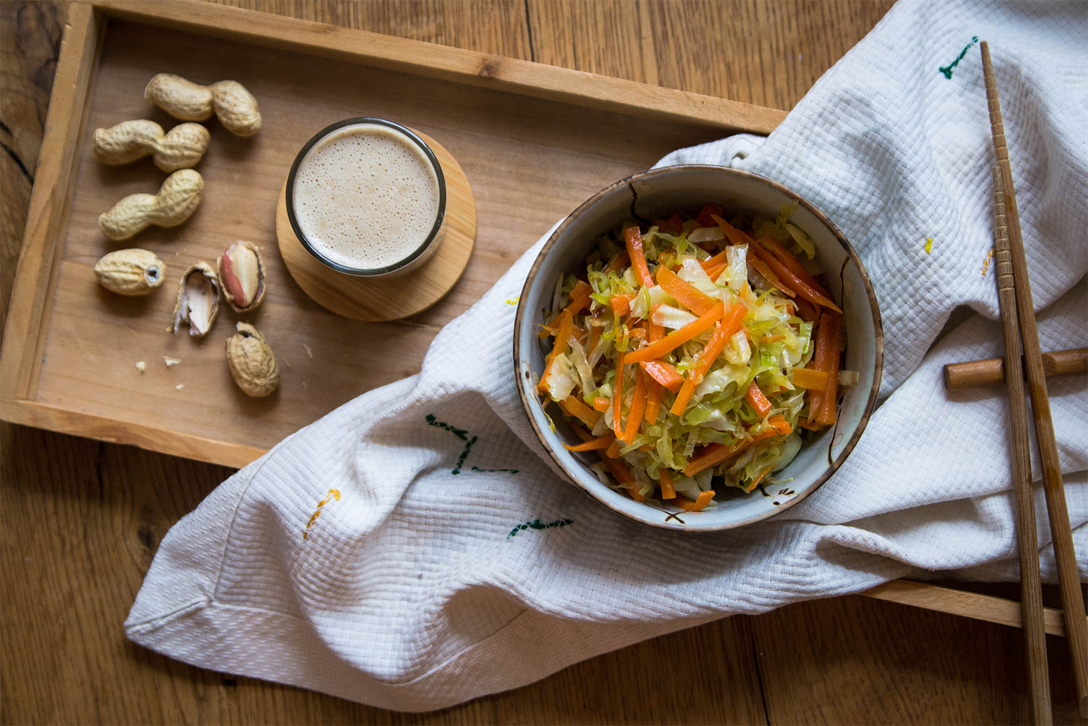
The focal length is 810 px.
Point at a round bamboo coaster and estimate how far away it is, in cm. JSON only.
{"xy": [389, 286], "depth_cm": 36.2}
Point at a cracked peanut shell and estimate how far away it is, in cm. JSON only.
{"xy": [197, 299], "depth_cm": 37.0}
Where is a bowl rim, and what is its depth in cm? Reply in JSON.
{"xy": [834, 432], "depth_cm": 29.5}
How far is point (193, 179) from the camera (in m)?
0.36
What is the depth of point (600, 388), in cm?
29.3
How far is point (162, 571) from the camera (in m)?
0.37
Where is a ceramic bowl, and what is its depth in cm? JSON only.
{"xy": [693, 198], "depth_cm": 30.9}
